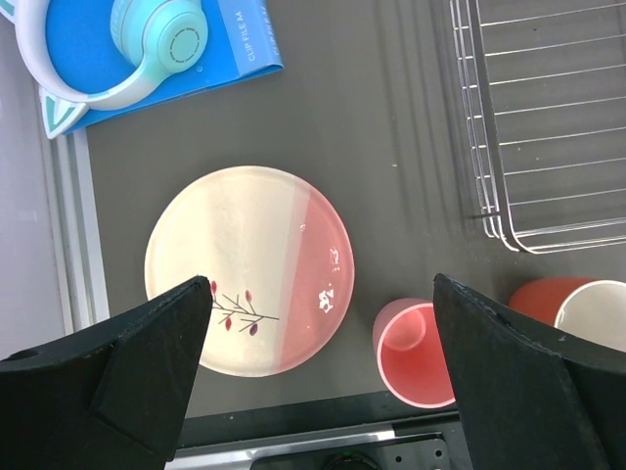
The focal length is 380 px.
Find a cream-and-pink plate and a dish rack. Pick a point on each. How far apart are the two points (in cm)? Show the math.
Cream-and-pink plate: pixel (249, 269), depth ≈ 38.6 cm
Dish rack: pixel (548, 127), depth ≈ 39.0 cm
Difference in the image plane ≈ 33.9 cm
Depth difference = 39.0 - 38.6 = 0.4 cm
Total distance = √(difference in the image plane² + depth difference²) = √(33.9² + 0.4²) = 33.9 cm
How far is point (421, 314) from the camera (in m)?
0.373
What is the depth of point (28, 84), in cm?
42.7
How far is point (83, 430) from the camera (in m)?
0.072
